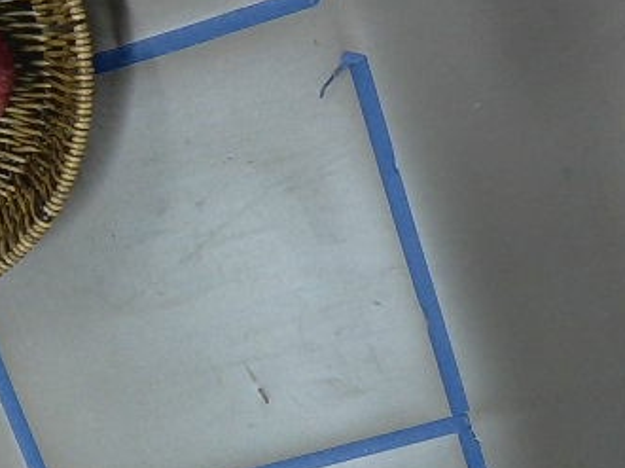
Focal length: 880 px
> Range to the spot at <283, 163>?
The z-distance from the camera to the spot at <283, 163> is 443mm.
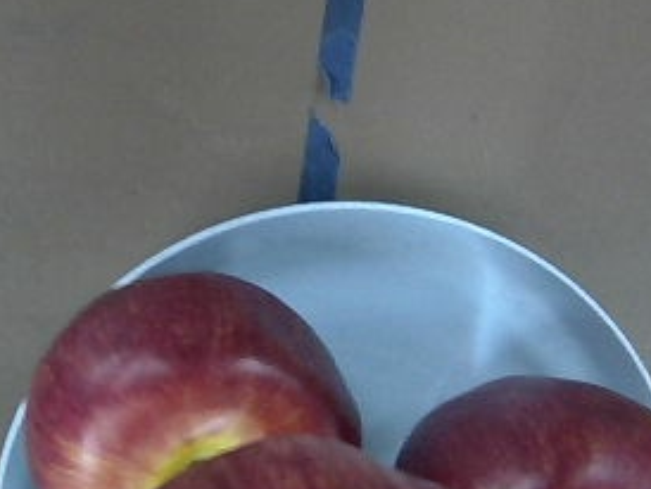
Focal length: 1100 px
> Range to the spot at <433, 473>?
The z-distance from the camera to the spot at <433, 473> is 260mm.
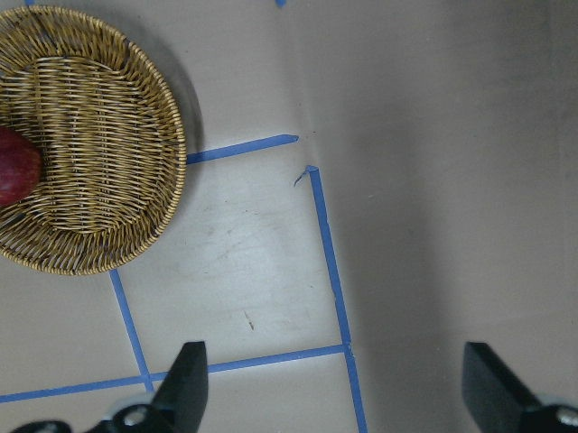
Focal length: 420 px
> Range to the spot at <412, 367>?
The z-distance from the camera to the spot at <412, 367> is 459mm.
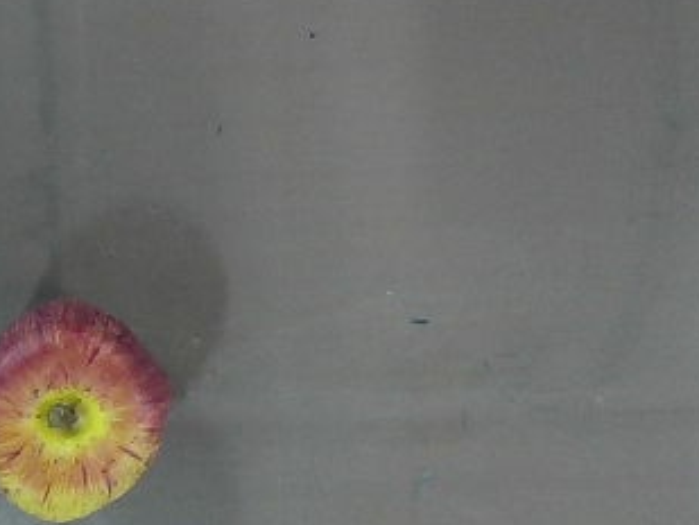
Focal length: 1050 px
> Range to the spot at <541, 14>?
The z-distance from the camera to the spot at <541, 14> is 387mm.
